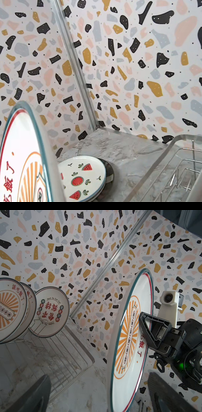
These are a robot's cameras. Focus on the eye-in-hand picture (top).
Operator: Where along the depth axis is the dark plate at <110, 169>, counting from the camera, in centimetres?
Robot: 59.5 cm
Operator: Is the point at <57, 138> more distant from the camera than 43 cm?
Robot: yes
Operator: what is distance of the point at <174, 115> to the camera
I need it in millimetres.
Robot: 651 mm
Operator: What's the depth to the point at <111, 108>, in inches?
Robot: 33.7 in
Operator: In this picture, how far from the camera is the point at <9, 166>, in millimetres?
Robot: 174 mm
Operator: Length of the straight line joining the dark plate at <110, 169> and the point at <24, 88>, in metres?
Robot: 0.460 m
